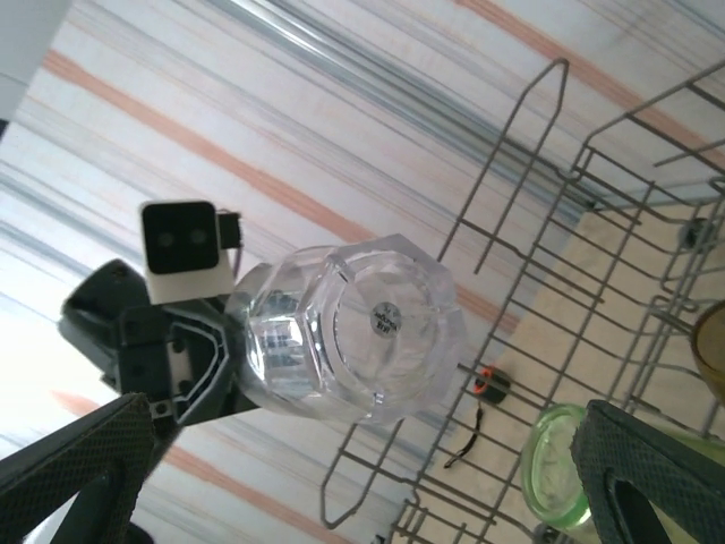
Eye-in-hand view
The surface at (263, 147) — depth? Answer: Its depth is about 77.9 centimeters.
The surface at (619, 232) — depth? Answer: Its depth is about 61.9 centimeters.
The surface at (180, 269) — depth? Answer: Its depth is about 26.0 centimeters.
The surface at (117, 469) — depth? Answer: Its depth is about 8.6 centimeters.
